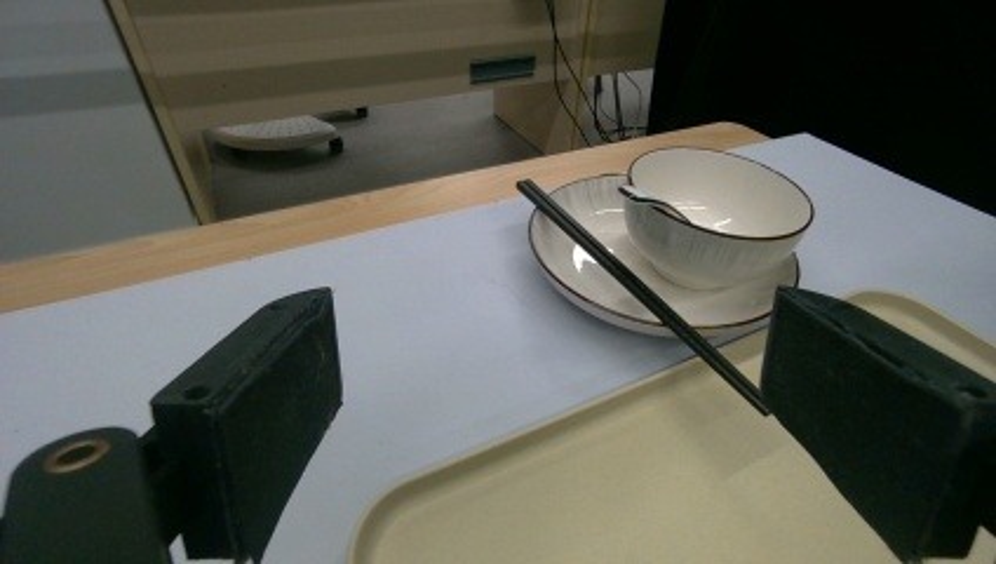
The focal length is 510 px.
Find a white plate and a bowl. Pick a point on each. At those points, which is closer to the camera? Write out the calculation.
White plate: at (719, 311), depth: about 32.5 cm
Bowl: at (715, 247), depth: about 28.7 cm
Depths: 28.7 < 32.5
Answer: bowl
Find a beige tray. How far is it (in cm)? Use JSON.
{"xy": [661, 475], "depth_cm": 24.3}
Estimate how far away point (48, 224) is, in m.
1.15
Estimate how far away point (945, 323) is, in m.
0.32
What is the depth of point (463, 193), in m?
0.49
